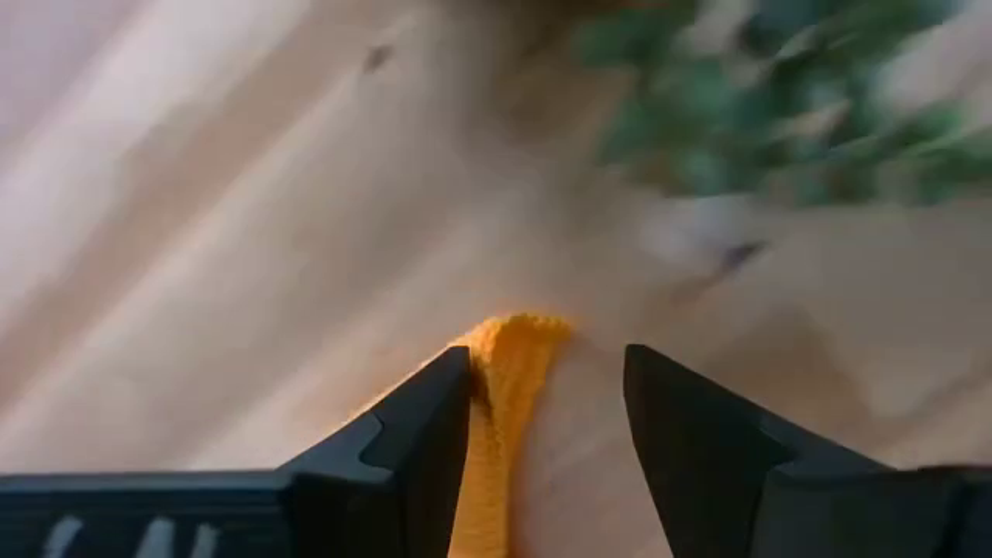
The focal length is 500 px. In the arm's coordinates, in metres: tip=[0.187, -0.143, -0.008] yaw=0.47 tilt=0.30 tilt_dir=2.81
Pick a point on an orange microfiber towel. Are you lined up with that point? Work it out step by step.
Orange microfiber towel: at (515, 341)
Going straight down, the gripper lands at: (555, 358)
Error right in the image ≈ -0.009 m
Error up in the image ≈ 0.005 m
Image right, in the arm's axes = (cos(yaw), sin(yaw)) = (cos(0.47), sin(0.47)) = (0.892, 0.453)
Image up, in the arm's axes = (-sin(yaw), cos(yaw)) = (-0.453, 0.892)
Move = error right × image right + error up × image up = -0.009 × (0.892, 0.453) + 0.005 × (-0.453, 0.892) = (-0.010, 0.000) m
Target = tip + move = (0.187, -0.143) + (-0.010, 0.000) = (0.177, -0.143) m
Length of the move = √((-0.010)² + 0.000²) = 0.010 m
Lined up (within 0.02 m)? 0.010 < 0.02, so yes
